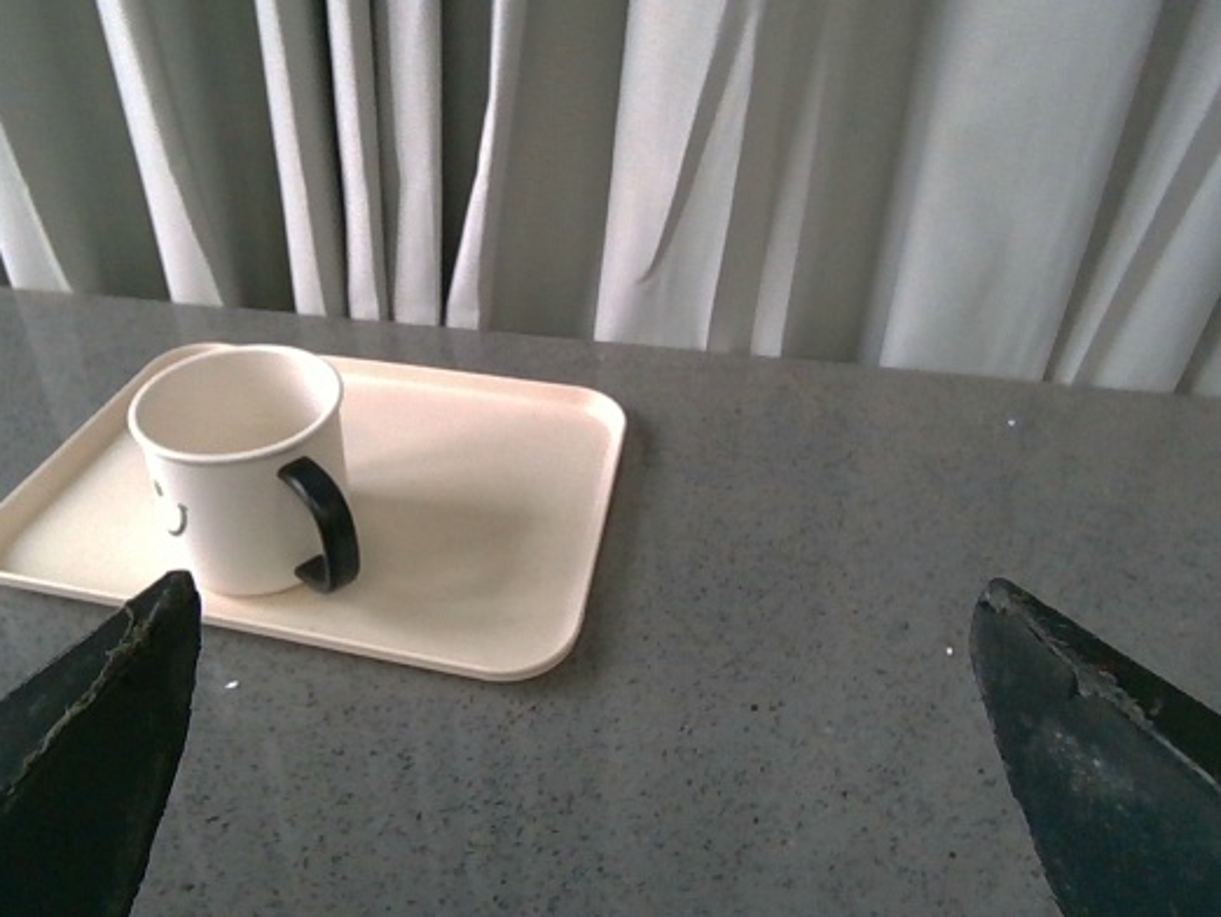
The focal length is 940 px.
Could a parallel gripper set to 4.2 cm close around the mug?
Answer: no
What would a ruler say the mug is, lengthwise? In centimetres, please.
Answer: approx. 11.9 cm
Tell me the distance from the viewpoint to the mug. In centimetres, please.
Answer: approx. 38.3 cm
